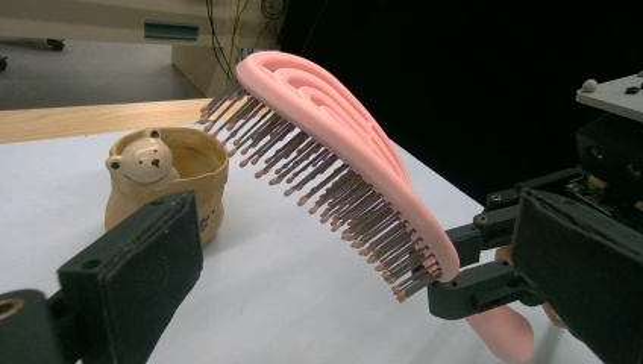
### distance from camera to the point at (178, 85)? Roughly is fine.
Roughly 1765mm from the viewpoint.

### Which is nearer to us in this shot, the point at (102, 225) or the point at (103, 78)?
The point at (102, 225) is closer to the camera.

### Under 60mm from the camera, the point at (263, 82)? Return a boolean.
False

